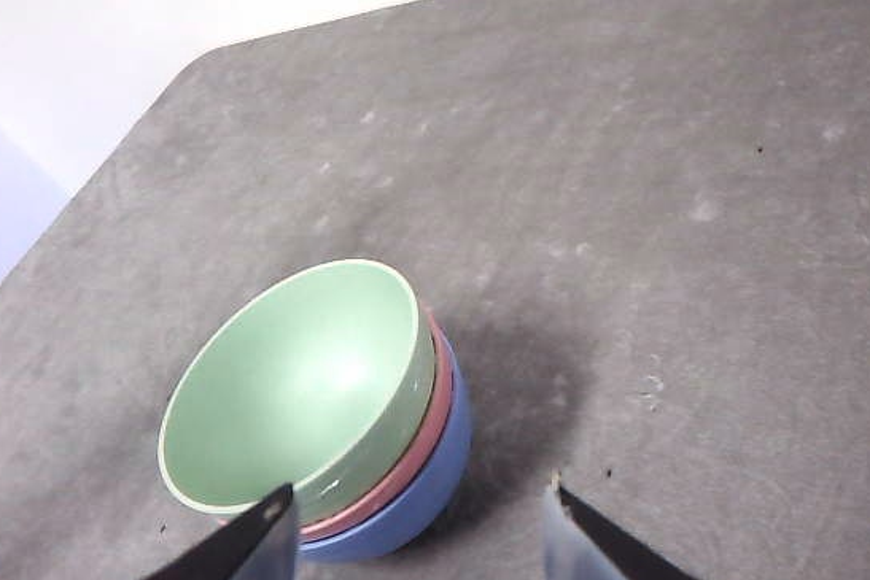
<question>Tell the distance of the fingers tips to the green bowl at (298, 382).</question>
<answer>30.1 centimetres, roughly.</answer>
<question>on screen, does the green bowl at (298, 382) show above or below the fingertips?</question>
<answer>In the picture, the green bowl at (298, 382) is above the fingertips.</answer>
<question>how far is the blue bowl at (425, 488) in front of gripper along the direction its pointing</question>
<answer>17.9 centimetres or so.</answer>
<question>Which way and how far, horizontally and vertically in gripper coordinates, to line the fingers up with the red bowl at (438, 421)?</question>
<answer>In gripper coordinates, pointing the fingers straight at the red bowl at (438, 421) calls for a shift of 0.8 centimetres to the right and 7.4 centimetres down.</answer>
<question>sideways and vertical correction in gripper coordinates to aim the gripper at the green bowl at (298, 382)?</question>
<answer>The alignment correction needed for the green bowl at (298, 382) in the end effector's frame is 7.3 centimetres to the left and 9.2 centimetres down.</answer>
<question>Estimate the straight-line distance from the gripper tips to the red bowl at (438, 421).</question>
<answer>Close to 20.1 centimetres.</answer>
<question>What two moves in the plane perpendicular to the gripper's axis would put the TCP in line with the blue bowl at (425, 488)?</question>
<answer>Aligning the claw with the blue bowl at (425, 488) in the gripper's own frame takes 0.2 centimetres to the right and 10.6 centimetres down.</answer>
